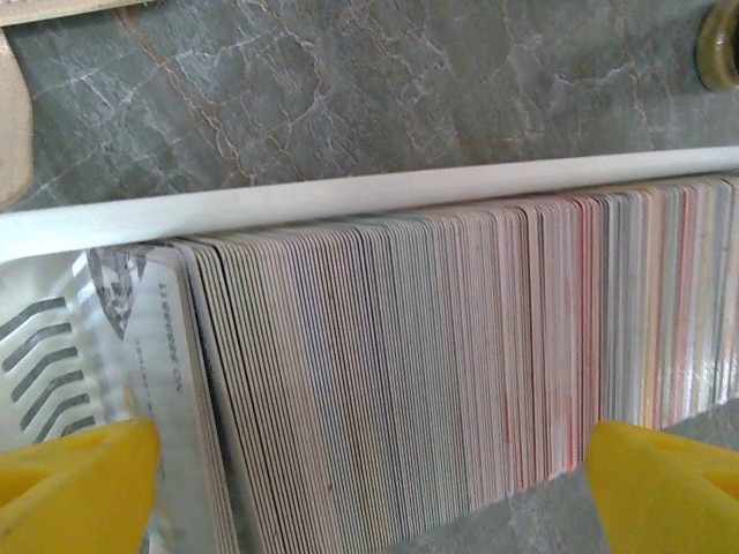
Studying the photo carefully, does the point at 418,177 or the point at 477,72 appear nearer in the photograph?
the point at 418,177

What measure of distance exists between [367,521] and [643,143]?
196mm

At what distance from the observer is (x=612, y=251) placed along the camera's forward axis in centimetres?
12.8

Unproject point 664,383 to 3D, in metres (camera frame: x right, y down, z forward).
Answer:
(0.097, 0.037, 0.150)

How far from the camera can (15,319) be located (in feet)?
0.396

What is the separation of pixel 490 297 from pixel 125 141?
107 millimetres

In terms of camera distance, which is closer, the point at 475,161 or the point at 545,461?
the point at 545,461

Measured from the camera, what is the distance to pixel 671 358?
0.488 ft

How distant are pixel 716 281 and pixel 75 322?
0.202 meters

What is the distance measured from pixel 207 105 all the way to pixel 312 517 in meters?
0.113

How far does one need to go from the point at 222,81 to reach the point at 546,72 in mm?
122

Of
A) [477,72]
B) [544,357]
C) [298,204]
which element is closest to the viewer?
[298,204]

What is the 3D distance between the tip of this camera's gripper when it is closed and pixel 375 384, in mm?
14

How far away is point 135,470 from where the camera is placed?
8.5cm

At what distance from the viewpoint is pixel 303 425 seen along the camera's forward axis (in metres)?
0.099

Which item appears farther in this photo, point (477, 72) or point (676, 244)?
point (477, 72)

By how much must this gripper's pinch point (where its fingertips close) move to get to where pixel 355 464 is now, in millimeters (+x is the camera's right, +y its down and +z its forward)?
(-5, 10, 12)

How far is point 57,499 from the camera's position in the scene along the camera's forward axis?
0.065 m

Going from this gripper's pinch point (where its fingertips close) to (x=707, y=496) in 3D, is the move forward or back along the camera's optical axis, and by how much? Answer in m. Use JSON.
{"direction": "back", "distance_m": 0.031}

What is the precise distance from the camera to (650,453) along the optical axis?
0.075 metres

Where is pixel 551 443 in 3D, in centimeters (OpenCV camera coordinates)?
(5.2, 5.0, 13.2)

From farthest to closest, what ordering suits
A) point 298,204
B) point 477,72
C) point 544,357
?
point 477,72, point 544,357, point 298,204

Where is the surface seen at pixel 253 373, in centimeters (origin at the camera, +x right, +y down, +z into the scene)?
(-2.5, 2.0, 9.2)

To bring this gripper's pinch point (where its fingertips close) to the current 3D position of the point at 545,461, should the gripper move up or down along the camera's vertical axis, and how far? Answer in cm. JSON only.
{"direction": "down", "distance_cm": 2.1}

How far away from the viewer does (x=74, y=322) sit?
12.6 cm

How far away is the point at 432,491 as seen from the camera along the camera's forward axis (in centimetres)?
11.7

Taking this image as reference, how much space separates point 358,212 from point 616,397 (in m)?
0.101
